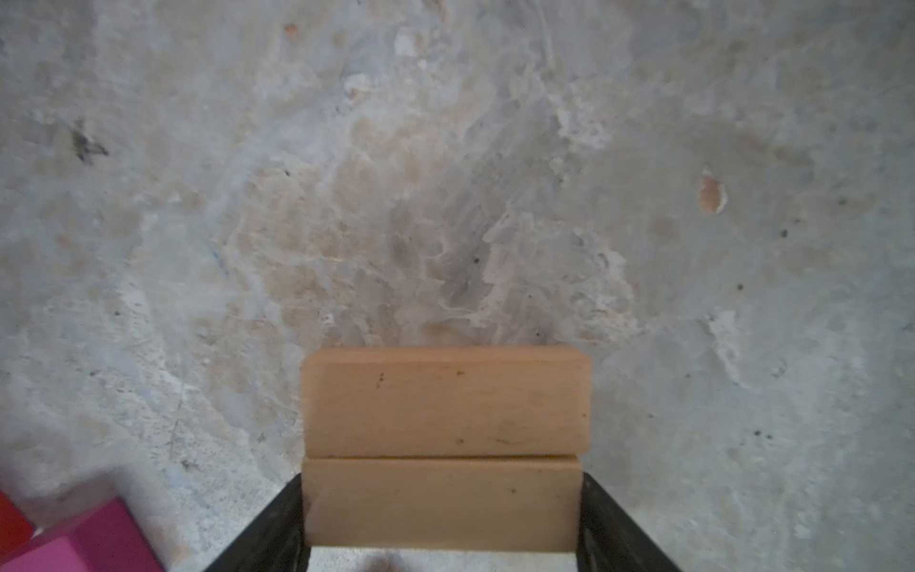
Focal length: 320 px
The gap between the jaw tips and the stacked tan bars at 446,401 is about 0.030 meters.
